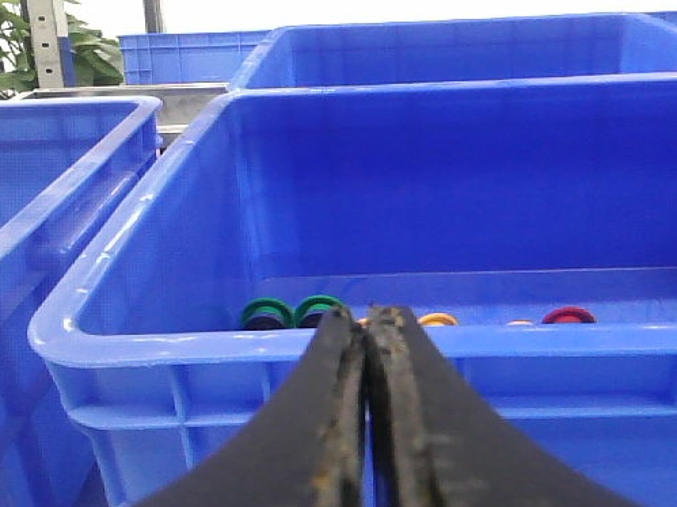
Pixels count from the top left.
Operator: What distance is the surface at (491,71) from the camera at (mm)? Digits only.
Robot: 789
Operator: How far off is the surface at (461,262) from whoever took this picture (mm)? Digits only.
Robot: 545
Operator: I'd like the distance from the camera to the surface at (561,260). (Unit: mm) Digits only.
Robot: 540
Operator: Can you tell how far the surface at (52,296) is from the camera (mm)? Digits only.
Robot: 249
